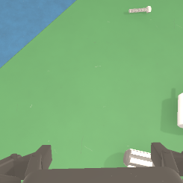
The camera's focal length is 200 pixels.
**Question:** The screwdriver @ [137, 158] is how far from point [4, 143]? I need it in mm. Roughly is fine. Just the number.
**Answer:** 161

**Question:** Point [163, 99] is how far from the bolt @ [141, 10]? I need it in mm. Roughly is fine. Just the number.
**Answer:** 160

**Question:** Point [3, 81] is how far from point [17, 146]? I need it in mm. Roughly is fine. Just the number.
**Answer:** 92

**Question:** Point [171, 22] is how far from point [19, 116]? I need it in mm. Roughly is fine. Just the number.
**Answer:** 290

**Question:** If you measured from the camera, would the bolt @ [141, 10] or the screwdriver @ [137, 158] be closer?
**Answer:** screwdriver

